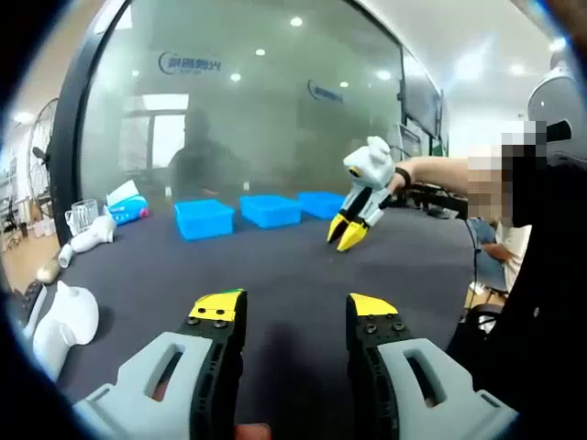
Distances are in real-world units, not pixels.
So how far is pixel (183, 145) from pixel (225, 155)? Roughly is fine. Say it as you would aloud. sixteen centimetres
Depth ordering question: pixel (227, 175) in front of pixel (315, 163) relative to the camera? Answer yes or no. yes
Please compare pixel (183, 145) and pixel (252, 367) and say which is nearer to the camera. pixel (252, 367)
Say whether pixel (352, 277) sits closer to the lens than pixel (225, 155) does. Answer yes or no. yes
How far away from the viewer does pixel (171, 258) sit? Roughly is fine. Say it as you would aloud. twenty-seven centimetres
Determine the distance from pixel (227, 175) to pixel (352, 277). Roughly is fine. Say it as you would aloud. fifty-six centimetres
